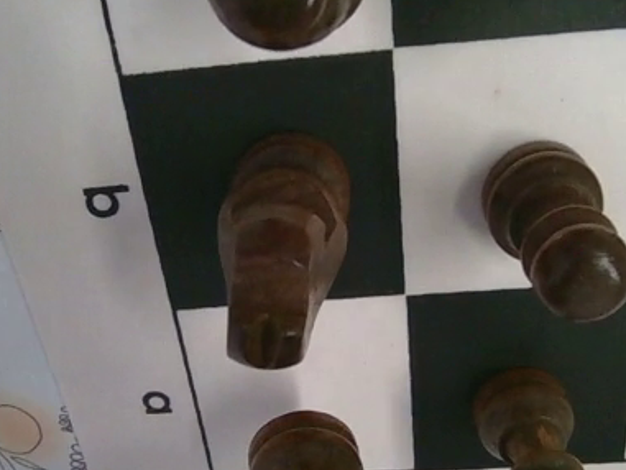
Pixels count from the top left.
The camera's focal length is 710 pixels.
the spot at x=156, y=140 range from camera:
4 in
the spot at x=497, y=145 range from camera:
4 in
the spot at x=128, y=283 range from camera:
4 in
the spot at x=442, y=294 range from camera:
4 in
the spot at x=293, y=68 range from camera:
4 in
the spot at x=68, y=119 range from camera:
4 in
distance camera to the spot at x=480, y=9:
4 in
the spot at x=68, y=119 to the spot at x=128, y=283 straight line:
1 in
